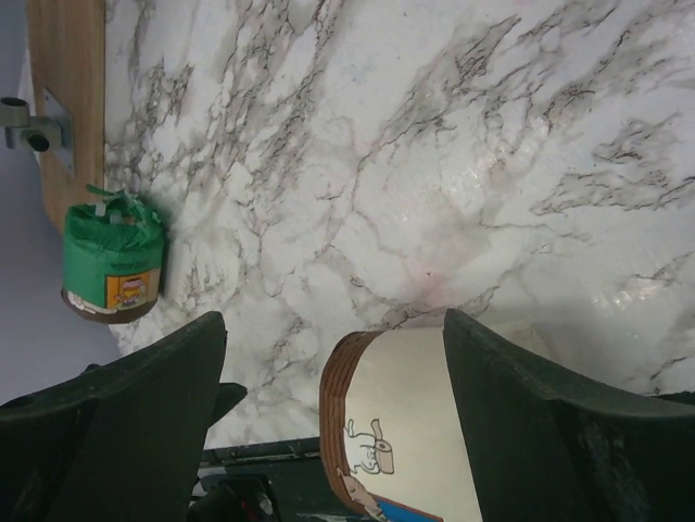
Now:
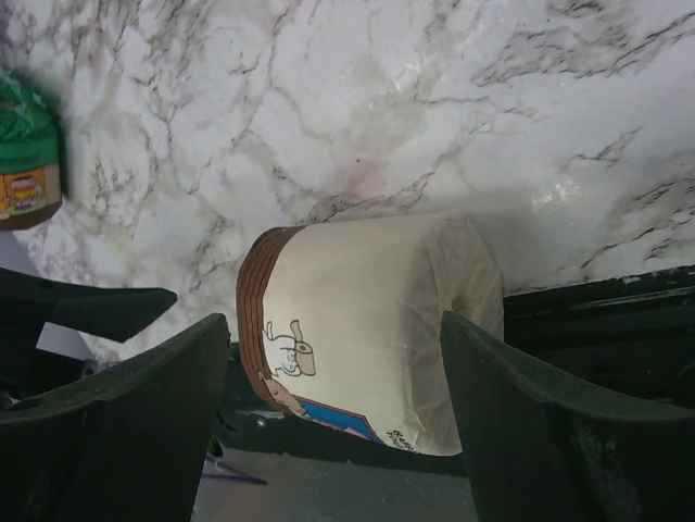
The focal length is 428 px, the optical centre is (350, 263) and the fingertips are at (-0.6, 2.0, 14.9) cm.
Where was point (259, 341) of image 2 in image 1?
[340, 437]
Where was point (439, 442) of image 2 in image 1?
out of view
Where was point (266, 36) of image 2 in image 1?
[351, 172]
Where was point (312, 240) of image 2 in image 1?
[391, 345]
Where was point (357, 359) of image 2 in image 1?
[436, 460]
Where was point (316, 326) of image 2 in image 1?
[396, 426]
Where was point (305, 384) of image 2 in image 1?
[383, 482]
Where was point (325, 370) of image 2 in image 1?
[403, 468]
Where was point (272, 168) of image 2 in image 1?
[349, 277]
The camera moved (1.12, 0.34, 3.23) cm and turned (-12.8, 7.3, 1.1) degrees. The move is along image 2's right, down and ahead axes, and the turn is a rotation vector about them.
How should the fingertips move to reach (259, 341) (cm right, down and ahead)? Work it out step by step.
In image 1: (340, 437)
Lens distortion: small
Without the rotation = (340, 437) rotated by (12.8, -7.3, -1.1) degrees = (289, 335)
Shift in x = 289 − 259 = 30 px
Pixels from centre = 289 − 350 = -61 px
Depth = (focal length × move right − pixels from centre × move ahead) / shift = (428 × 1.12 − (-61) × 3.23) / 30 = (479.36 − (-197.03)) / 30 = 676.39 / 30 = 22.5 cm
Right of the camera = (x − centre x) × depth / focal length = (259 − 350) × 22.5 / 428 = -4.8 cm
Down from the camera = (y − centre y) × depth / focal length = (341 − 263) × 22.5 / 428 = 4.1 cm
From the fingertips = (right, down, depth) − fingertips = (-4.8, 4.1, 22.5) − (-0.6, 2.0, 14.9) = (-4.2, 2.1, 7.6) cm
Is that point where the fingertips would close? no
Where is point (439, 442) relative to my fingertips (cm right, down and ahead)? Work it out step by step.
In image 1: out of view, so can't triangulate
Depth ≈ 18.0 cm
Right of the camera = (x − centre x) × depth / focal length = (439 − 350) × 18.0 / 428 = 3.7 cm
Down from the camera = (y − centre y) × depth / focal length = (442 − 263) × 18.0 / 428 = 7.5 cm
From the fingertips = (right, down, depth) − fingertips = (3.7, 7.5, 18.0) − (-0.6, 2.0, 14.9) = (4.3, 5.5, 3.1) cm
Is that point where the fingertips would close? no
